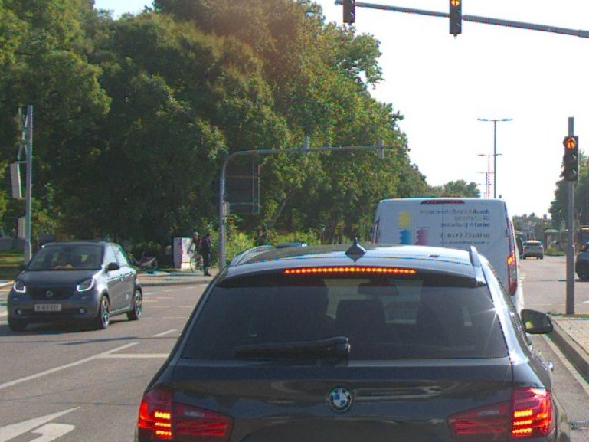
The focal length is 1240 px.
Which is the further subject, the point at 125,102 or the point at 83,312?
the point at 125,102

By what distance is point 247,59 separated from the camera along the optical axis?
201 feet

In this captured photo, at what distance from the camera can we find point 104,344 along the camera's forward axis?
19.5 metres

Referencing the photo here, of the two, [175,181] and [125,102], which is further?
[125,102]

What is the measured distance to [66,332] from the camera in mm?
22452

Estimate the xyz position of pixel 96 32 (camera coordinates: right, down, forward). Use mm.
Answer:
(-9289, -8507, 60731)

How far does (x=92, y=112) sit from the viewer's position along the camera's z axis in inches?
2177

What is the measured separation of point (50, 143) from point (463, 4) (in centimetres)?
3621

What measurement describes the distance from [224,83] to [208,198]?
6915 millimetres

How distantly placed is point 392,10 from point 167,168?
3495 centimetres

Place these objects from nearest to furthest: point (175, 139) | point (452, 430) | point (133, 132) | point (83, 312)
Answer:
point (452, 430), point (83, 312), point (175, 139), point (133, 132)

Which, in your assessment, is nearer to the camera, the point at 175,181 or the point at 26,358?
the point at 26,358

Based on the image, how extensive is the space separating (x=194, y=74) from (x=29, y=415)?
4845 centimetres

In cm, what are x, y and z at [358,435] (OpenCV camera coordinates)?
(24, 77, 464)

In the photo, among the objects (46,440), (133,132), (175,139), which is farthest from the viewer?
(133,132)

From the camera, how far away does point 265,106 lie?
61.6 metres

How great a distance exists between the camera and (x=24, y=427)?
423 inches

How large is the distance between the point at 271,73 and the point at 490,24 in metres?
41.1

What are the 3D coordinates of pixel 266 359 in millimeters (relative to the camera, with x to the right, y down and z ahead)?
(-103, 489, 4633)

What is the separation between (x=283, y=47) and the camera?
66.7 m

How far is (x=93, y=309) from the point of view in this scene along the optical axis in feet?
75.5

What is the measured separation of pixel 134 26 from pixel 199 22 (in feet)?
25.6

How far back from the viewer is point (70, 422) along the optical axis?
10.9 metres
